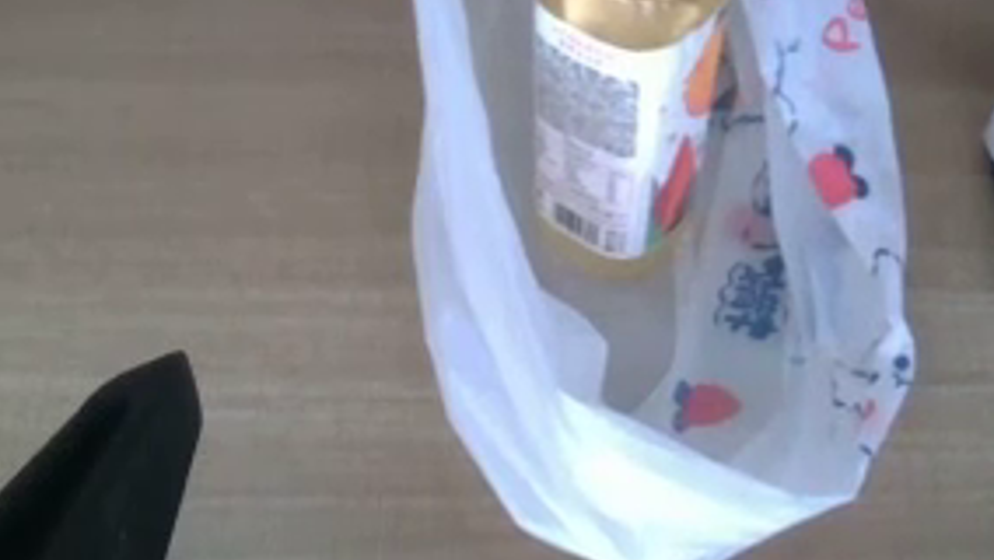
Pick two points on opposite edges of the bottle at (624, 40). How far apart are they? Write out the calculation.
Real size ≈ 6.7 cm
Opposite edges: (538, 34), (723, 48)
Size in the image = √((723 - 538)² + (48 - 34)²) = 186 px
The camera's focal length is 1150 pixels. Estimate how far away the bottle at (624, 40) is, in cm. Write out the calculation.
Depth = focal length · real size / size in the image = 1150 · 6.7 / 186 = 41.4 cm
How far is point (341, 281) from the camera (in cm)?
49.9
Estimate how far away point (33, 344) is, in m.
0.48
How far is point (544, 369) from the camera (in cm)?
35.3
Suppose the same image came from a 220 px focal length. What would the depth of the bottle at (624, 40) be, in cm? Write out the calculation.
Depth = focal length · real size / size in the image = 220 · 6.7 / 186 = 7.9 cm
